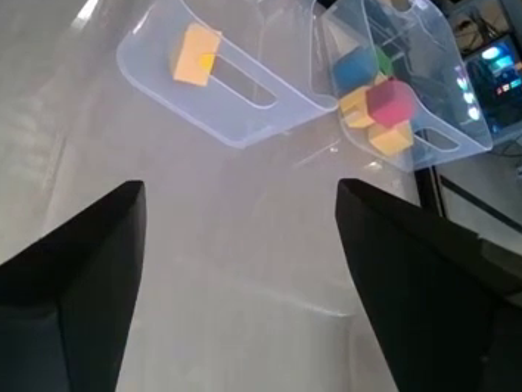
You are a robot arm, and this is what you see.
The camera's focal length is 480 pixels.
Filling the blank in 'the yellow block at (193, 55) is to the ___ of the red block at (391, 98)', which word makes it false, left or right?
Right
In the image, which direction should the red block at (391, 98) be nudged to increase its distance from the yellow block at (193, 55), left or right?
Right
